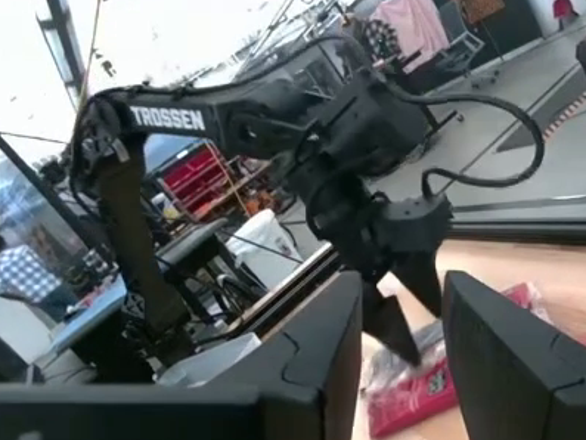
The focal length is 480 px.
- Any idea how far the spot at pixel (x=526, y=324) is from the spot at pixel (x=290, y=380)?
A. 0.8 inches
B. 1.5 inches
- B. 1.5 inches
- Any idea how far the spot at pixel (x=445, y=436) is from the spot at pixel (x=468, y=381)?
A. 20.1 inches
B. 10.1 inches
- B. 10.1 inches
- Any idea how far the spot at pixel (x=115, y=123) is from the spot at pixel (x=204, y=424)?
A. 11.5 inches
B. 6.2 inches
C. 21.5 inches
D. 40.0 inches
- C. 21.5 inches
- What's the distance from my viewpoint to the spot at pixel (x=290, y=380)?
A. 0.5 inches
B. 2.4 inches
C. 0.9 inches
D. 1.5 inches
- B. 2.4 inches
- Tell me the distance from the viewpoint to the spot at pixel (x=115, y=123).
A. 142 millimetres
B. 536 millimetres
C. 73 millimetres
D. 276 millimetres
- B. 536 millimetres
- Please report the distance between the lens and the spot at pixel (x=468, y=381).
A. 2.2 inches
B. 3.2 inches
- B. 3.2 inches
